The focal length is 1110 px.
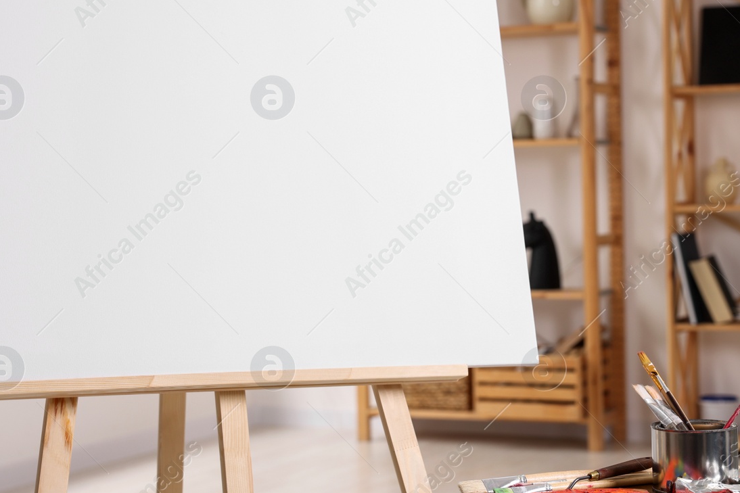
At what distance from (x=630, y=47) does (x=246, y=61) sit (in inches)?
107

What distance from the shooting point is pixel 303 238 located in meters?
1.71

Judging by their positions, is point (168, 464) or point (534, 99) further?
point (534, 99)

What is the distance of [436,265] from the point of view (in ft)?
5.73

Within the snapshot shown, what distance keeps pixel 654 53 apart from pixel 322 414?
2020 millimetres

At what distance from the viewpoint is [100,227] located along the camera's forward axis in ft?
5.30

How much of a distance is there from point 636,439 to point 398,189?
2708 millimetres

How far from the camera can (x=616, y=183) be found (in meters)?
4.17

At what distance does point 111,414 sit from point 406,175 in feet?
8.91

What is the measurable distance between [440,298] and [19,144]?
0.67m

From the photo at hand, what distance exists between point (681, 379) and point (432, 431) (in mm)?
1030

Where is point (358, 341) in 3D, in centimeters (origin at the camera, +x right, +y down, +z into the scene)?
(-2, 14, 169)

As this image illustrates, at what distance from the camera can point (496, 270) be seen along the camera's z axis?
1771 mm

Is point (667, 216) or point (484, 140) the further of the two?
point (667, 216)

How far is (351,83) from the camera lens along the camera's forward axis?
1773 mm

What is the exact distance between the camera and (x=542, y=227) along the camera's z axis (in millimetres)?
4093

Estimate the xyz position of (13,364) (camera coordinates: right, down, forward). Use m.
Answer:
(-0.49, 0.16, 1.56)

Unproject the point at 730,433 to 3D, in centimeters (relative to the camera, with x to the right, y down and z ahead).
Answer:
(49, 25, 148)

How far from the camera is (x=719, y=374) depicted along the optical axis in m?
4.09

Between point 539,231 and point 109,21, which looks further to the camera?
point 539,231

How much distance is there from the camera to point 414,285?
5.69ft
